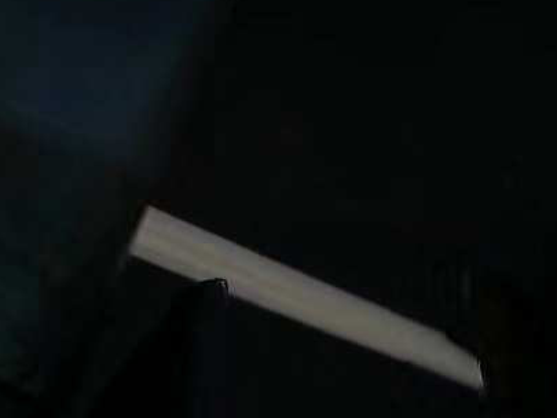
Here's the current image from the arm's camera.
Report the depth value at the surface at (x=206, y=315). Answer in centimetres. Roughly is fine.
10 centimeters
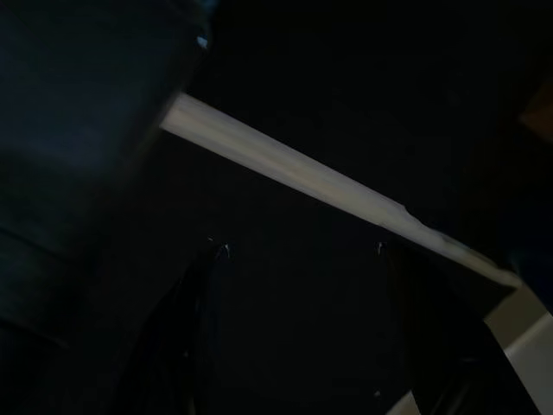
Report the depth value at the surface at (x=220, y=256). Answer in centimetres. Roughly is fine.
10 centimeters
